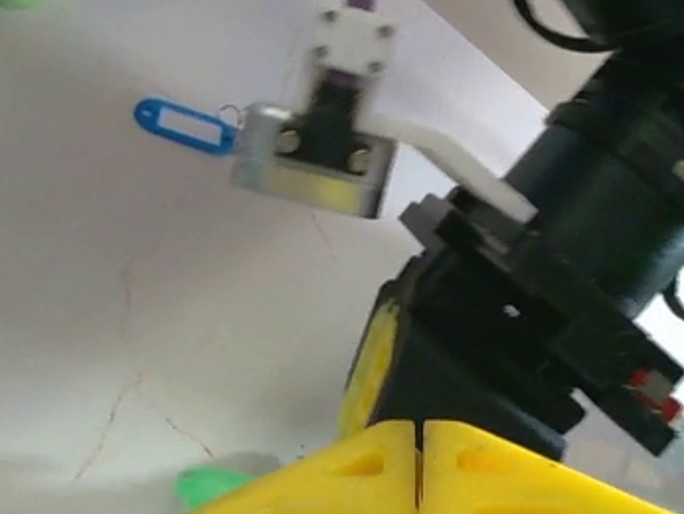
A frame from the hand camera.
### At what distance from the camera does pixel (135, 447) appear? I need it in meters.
I'd say 0.264m.

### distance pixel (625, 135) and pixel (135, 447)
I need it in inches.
7.1in or so.

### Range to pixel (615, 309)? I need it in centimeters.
Somewhere near 18.2cm.

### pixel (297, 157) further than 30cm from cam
no

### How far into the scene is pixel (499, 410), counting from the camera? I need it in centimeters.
20.5cm.

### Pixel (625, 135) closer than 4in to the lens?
no

